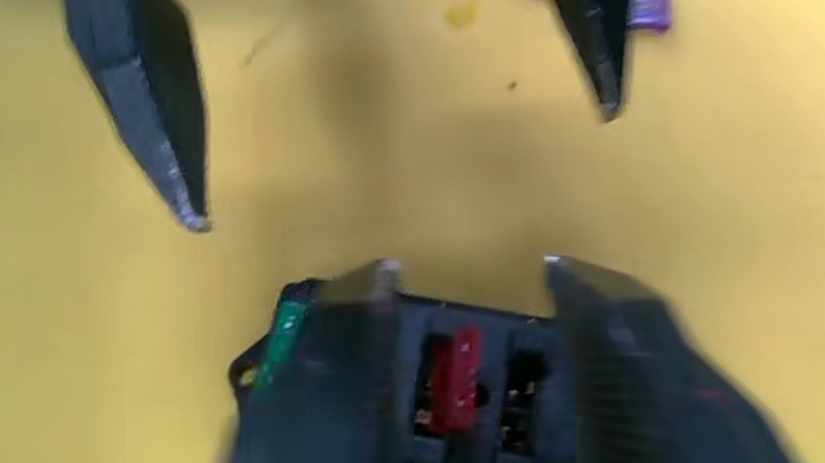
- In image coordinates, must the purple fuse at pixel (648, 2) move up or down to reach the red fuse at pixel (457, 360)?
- down
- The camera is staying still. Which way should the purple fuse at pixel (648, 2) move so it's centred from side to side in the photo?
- left
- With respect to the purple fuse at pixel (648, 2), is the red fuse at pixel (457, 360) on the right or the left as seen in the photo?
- left
